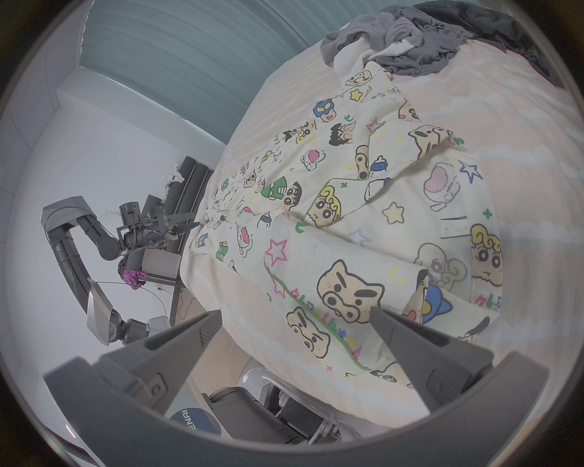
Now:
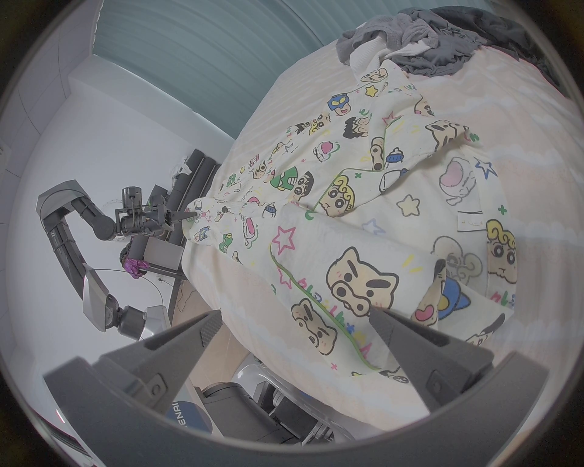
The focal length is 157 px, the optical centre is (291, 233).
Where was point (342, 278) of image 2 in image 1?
[332, 289]
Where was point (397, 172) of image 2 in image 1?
[381, 182]
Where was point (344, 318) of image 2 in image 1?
[336, 324]
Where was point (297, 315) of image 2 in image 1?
[292, 322]
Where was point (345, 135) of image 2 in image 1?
[331, 142]
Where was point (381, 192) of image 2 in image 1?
[367, 201]
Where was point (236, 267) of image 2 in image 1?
[233, 276]
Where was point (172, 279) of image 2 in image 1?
[172, 287]
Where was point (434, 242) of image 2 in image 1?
[419, 248]
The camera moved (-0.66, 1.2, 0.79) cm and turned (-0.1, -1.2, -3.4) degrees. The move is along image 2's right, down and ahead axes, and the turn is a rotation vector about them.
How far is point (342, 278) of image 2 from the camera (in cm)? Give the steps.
In image 1: (332, 289)
Lens distortion: small
Without the rotation = (332, 289) rotated by (0.1, 1.2, 3.4) degrees = (332, 291)
Shift in y = 291 - 278 = 13 px
Pixels from centre = 291 - 233 = 58 px
Depth = (focal length * move down - pixels from centre * move ahead) / shift = (157 * 1.2 - 58 * 0.79) / 13 = (188.4 - 45.82) / 13 = 142.58 / 13 = 11.0 cm
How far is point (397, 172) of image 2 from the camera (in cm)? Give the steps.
In image 1: (381, 182)
Lens distortion: too large to triangulate
Depth by eye: about 12.2 cm
